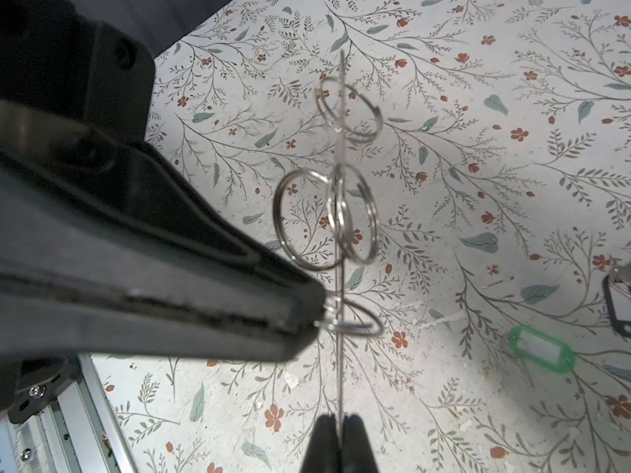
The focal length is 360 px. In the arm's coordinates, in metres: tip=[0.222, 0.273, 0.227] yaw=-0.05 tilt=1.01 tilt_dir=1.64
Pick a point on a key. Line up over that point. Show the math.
Key: at (625, 274)
Spot straight below the gripper: (391, 448)
Offset right in the picture ≈ 0.202 m
Offset up in the picture ≈ 0.112 m
Picture right, in the arm's axes = (cos(yaw), sin(yaw)) = (cos(-0.05), sin(-0.05)) = (0.999, -0.050)
Picture up, in the arm's axes = (-sin(yaw), cos(yaw)) = (0.050, 0.999)
Move = offset right × picture right + offset up × picture up = 0.202 × (0.999, -0.050) + 0.112 × (0.050, 0.999) = (0.207, 0.102) m
New position = tip + move = (0.222, 0.273) + (0.207, 0.102) = (0.429, 0.375) m
Distance to move = √(0.207² + 0.102²) = 0.231 m
Lined up before moving (within 0.02 m)? 0.231 ≥ 0.02, so no
